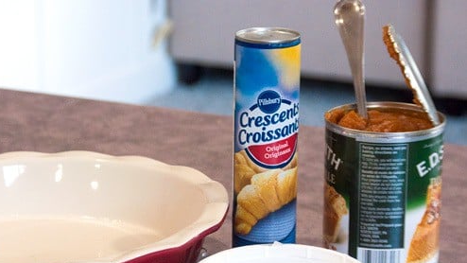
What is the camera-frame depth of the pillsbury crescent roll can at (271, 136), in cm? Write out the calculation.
Opposite edges: (268, 28), (265, 243)
Actual span across the line of sight ≈ 18.2 cm
Span in the image = √((268 - 265)² + (243 - 28)²) = 215 px
Focal length ≈ 1620 px
Depth = focal length × actual span / span in the image = 1620 × 18.2 / 215 = 137.1 cm
